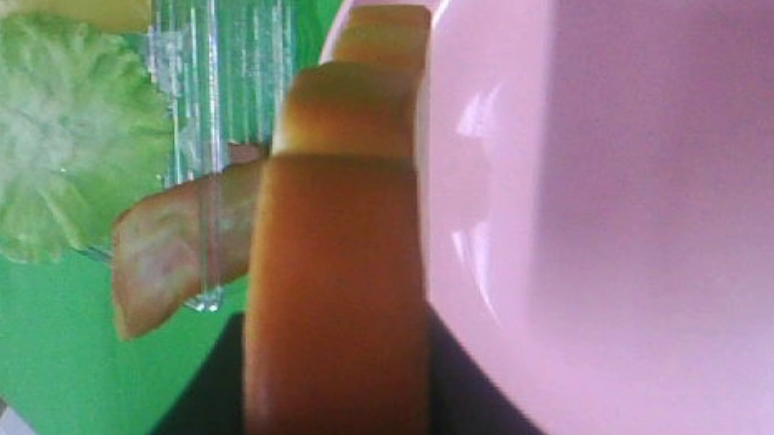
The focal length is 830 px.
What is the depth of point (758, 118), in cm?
20.3
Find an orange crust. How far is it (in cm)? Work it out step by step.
Location: (338, 316)
Opposite edges: (248, 293), (424, 294)
Apparent size = √((424 - 248)² + (294 - 293)²) = 176 px
Actual size ≈ 1.8 cm
Distance from the camera = focal length · actual size / apparent size = 830 · 1.8 / 176 = 8.5 cm
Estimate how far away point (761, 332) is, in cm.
20.9
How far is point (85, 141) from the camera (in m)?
0.396
